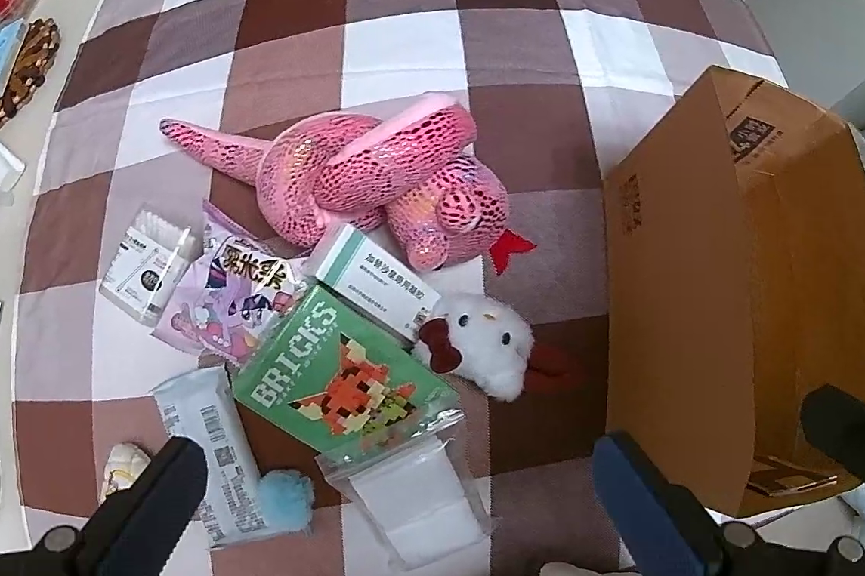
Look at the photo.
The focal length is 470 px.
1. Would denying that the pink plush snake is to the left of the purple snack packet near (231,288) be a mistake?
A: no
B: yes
A
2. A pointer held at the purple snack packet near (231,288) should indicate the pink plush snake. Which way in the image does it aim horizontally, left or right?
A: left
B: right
B
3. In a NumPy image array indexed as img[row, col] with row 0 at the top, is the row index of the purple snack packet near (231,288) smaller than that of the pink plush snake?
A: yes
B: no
B
